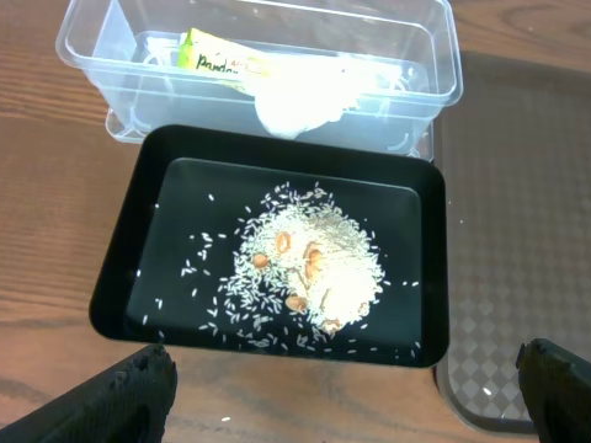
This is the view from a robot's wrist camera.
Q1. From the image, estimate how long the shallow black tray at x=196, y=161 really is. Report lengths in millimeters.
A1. 276 millimeters

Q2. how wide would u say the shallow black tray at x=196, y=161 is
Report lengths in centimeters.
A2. 18.7 centimeters

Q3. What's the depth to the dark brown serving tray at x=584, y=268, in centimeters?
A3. 39.5 centimeters

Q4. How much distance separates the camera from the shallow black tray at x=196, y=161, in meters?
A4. 0.383 meters

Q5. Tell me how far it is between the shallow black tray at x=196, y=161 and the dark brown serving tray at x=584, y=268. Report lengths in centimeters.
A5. 39.5 centimeters

